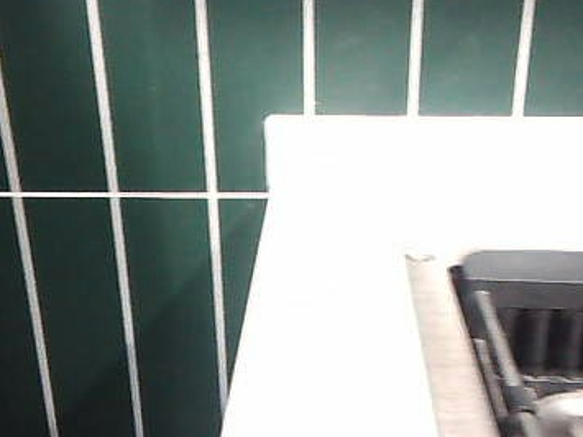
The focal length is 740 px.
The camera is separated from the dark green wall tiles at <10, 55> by 551mm.
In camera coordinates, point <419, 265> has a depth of 443mm.
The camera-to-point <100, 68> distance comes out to 552mm.
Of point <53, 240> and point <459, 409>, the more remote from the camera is point <53, 240>.
